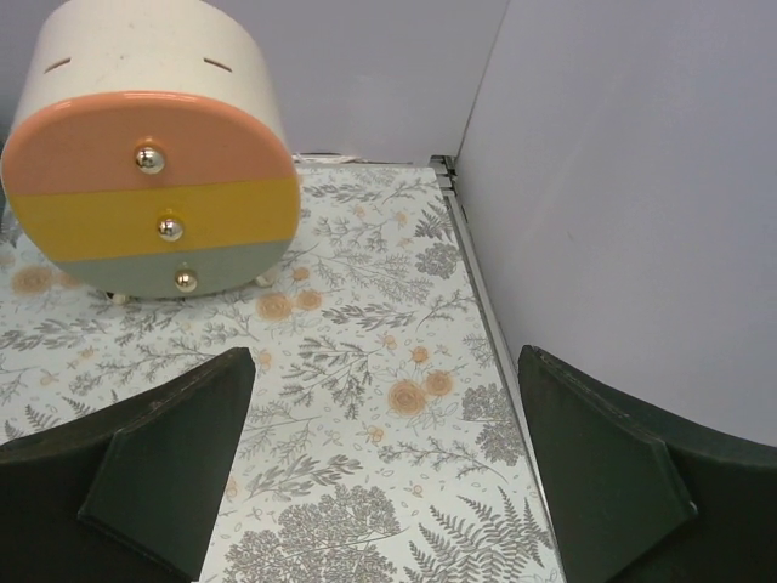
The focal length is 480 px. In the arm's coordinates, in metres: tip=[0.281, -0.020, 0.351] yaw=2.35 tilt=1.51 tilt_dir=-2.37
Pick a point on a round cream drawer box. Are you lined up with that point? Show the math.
Round cream drawer box: at (153, 146)
Going straight down, the gripper lands at: (335, 542)
Offset right in the picture ≈ -0.159 m
Offset up in the picture ≈ 0.223 m
Picture right, in the arm's axes = (cos(yaw), sin(yaw)) = (cos(2.35), sin(2.35)) = (-0.703, 0.711)
Picture up, in the arm's axes = (-sin(yaw), cos(yaw)) = (-0.711, -0.703)
Move = offset right * picture right + offset up * picture up = -0.159 * (-0.703, 0.711) + 0.223 * (-0.711, -0.703) = (-0.047, -0.270) m
Goal = tip + move = (0.281, -0.020) + (-0.047, -0.270) = (0.234, -0.290) m
Length of the move = sqrt((-0.047)^2 + (-0.270)^2) = 0.274 m
Lined up (within 0.02 m)? 0.274 >= 0.02, so no
